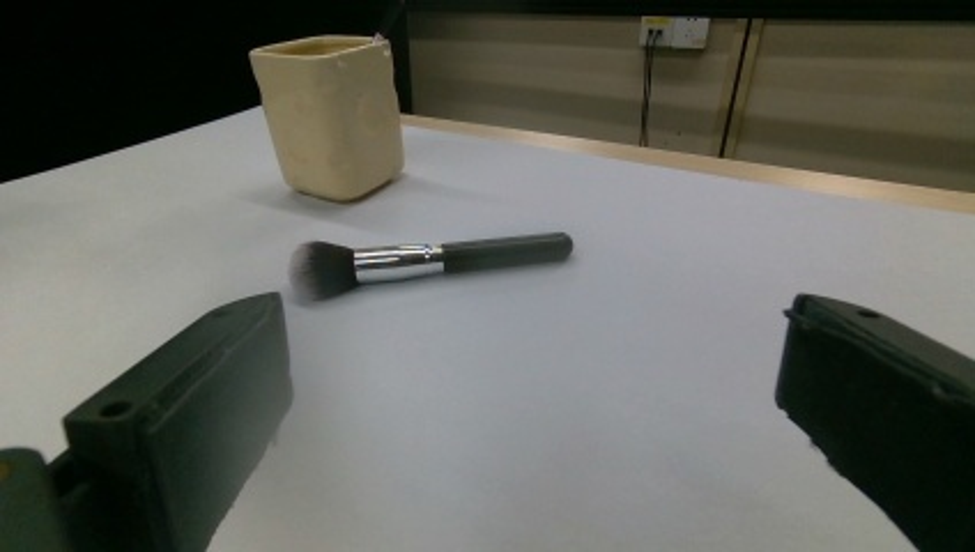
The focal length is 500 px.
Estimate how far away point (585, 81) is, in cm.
148.0
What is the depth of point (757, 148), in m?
1.375
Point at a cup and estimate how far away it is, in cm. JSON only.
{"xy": [323, 74], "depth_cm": 33.3}
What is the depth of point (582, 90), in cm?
149.8
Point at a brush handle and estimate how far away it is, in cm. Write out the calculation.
Position in the image: (543, 247)
Opposite edges: (442, 259), (570, 246)
Size in pixels = sqrt((570 - 442)^2 + (259 - 246)^2) = 129 px
Actual size ≈ 7.7 cm
Distance = focal length * actual size / size in pixels = 500 * 7.7 / 129 = 29.8 cm
